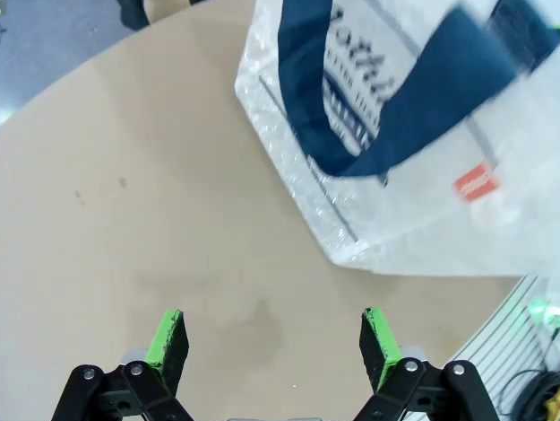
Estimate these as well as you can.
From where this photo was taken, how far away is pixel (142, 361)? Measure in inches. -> 3.7 in
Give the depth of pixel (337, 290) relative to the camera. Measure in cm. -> 36.9 cm
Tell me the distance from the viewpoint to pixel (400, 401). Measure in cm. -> 7.7 cm
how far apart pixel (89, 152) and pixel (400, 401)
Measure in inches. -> 16.0 in
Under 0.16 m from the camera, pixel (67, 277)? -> no
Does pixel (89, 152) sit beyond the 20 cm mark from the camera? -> yes
